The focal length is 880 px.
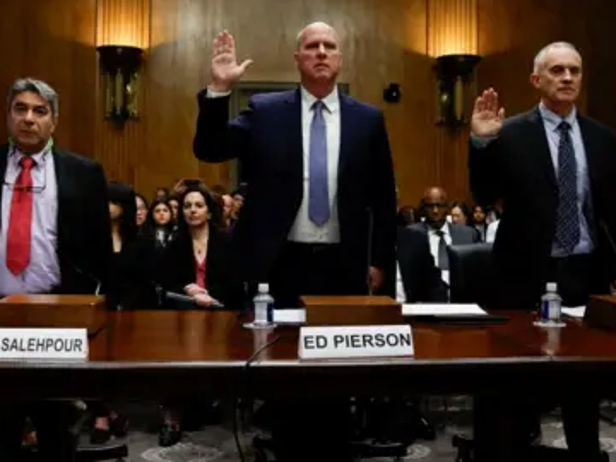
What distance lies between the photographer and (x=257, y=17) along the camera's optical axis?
8.34 metres

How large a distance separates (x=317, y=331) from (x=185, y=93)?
6997 millimetres

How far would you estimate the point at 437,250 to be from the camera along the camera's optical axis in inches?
220

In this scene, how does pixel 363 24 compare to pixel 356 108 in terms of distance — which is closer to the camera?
pixel 356 108

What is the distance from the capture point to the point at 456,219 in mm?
6624

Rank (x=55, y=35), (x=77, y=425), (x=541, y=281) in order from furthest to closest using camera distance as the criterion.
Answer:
1. (x=55, y=35)
2. (x=77, y=425)
3. (x=541, y=281)

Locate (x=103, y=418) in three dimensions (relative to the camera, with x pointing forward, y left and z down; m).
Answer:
(3.90, 0.89, 0.82)

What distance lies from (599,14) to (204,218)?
19.2ft

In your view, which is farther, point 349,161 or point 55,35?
point 55,35

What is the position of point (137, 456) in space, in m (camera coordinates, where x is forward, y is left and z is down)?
(3.58, 0.68, 0.90)

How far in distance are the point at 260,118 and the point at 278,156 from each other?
5.7 inches

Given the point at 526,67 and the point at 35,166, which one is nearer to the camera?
the point at 35,166

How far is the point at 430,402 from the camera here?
4462 millimetres

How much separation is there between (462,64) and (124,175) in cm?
333

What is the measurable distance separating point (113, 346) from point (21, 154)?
3.91 feet

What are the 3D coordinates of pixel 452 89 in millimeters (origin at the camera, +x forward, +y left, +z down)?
(8368, -1378, -1345)

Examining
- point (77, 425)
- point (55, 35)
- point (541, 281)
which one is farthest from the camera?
point (55, 35)

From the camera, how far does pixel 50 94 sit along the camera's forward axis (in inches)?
106

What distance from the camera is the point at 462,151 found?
853cm

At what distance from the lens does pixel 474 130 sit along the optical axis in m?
2.45

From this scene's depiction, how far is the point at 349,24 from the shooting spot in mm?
8391

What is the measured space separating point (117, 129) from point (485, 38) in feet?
11.8

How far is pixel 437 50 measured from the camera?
27.7 feet
